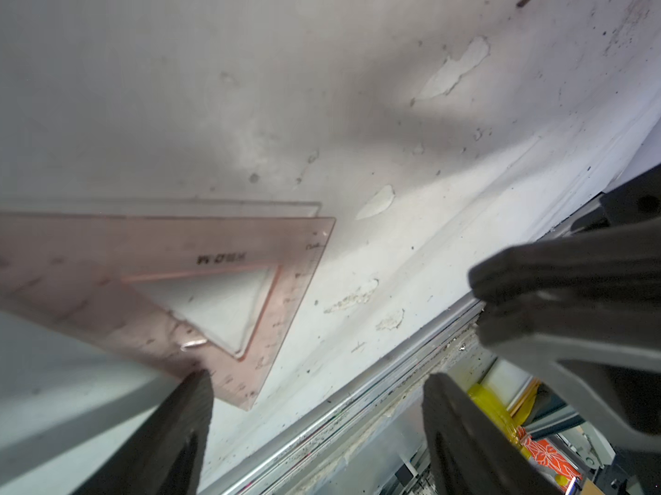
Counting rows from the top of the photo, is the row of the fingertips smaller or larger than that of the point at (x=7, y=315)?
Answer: larger
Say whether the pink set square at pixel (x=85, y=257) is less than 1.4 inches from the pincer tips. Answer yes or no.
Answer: no
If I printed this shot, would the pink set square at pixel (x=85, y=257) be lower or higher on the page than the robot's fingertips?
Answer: higher
